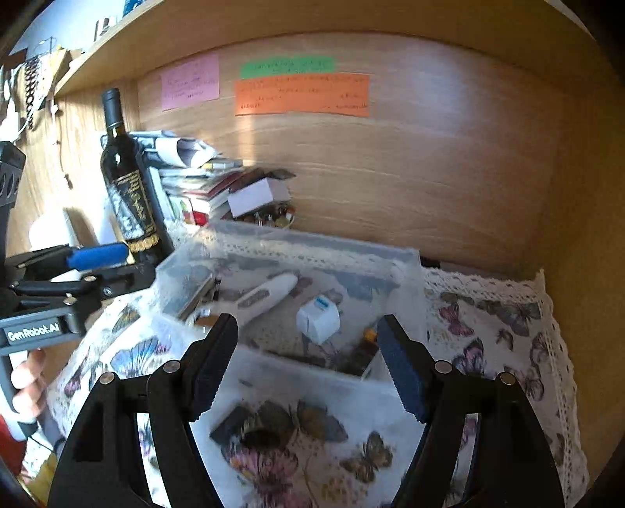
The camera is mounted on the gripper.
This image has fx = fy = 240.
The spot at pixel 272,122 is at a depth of 0.322 m.
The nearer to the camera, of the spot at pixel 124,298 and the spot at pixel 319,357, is the spot at pixel 319,357.
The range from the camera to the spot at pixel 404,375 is 0.076 m.
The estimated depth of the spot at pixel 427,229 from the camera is 0.343 m.
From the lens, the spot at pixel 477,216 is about 0.299 m away.
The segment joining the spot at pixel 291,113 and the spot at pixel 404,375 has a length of 0.348 m.
